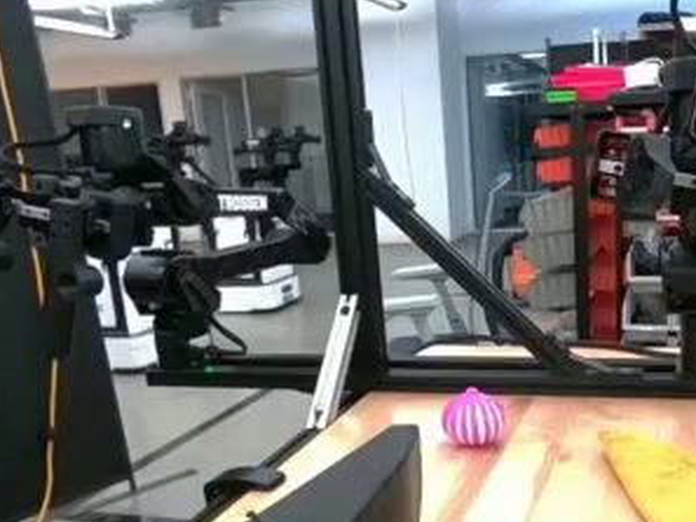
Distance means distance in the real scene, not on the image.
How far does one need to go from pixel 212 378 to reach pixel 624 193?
0.54m

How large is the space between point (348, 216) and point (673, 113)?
1.116 feet

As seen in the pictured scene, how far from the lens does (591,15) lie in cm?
512.1

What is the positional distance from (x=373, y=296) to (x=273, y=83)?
469.2cm

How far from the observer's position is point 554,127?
272.2cm

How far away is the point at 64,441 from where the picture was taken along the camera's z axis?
2.64 meters

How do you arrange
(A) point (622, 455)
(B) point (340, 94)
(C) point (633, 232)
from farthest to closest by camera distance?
1. (C) point (633, 232)
2. (B) point (340, 94)
3. (A) point (622, 455)

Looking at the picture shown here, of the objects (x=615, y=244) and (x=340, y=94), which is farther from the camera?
(x=615, y=244)

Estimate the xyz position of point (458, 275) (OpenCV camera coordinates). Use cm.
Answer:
(11.3, 1.4, 76.6)

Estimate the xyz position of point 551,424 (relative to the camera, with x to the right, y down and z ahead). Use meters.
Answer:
(0.186, 0.150, 0.669)

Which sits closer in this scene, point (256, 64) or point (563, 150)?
point (563, 150)

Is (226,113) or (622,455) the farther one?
(226,113)

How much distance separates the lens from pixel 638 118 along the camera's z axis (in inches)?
88.72

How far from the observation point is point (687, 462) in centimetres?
52.9

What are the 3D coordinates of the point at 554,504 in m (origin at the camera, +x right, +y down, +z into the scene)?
(0.147, 0.175, 0.519)

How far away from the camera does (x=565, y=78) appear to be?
2.74 m

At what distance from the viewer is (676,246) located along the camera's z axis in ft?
2.21

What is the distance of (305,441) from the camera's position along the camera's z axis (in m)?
0.70

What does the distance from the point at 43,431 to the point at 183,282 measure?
193.3cm

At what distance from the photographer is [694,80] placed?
1.945 ft

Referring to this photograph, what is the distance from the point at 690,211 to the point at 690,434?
7.68 inches

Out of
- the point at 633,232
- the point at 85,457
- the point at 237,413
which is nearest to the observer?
the point at 633,232

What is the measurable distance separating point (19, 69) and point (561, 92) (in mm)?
1714
